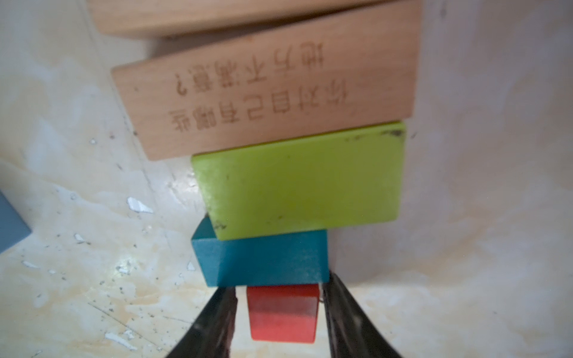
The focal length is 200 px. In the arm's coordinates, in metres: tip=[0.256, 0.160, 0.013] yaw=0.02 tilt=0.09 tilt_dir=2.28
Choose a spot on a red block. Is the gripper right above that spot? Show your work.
Red block: at (283, 313)
Spot straight below the gripper: (282, 288)
Error right in the picture ~ 0.002 m
Error up in the picture ~ -0.001 m
Picture right, in the arm's axes = (cos(yaw), sin(yaw)) = (cos(0.02), sin(0.02)) = (1.000, 0.020)
Picture up, in the arm's axes = (-sin(yaw), cos(yaw)) = (-0.020, 1.000)
Move = error right * picture right + error up * picture up = 0.002 * (1.000, 0.020) + (-0.001) * (-0.020, 1.000) = (0.002, -0.001) m
Goal = tip + move = (0.256, 0.160) + (0.002, -0.001) = (0.258, 0.159) m
Length of the move = sqrt(0.002**2 + (-0.001)**2) = 0.002 m
Lined up (within 0.02 m)? 0.002 < 0.02, so yes
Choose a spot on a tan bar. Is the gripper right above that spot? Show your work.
Tan bar: at (263, 92)
Spot straight below the gripper: (282, 288)
Error right in the picture ~ -0.004 m
Error up in the picture ~ 0.081 m
Picture right, in the arm's axes = (cos(yaw), sin(yaw)) = (cos(0.02), sin(0.02)) = (1.000, 0.020)
Picture up, in the arm's axes = (-sin(yaw), cos(yaw)) = (-0.020, 1.000)
Move = error right * picture right + error up * picture up = -0.004 * (1.000, 0.020) + 0.081 * (-0.020, 1.000) = (-0.006, 0.081) m
Goal = tip + move = (0.256, 0.160) + (-0.006, 0.081) = (0.250, 0.241) m
Length of the move = sqrt((-0.006)**2 + 0.081**2) = 0.081 m
Lined up (within 0.02 m)? 0.081 >= 0.02, so no
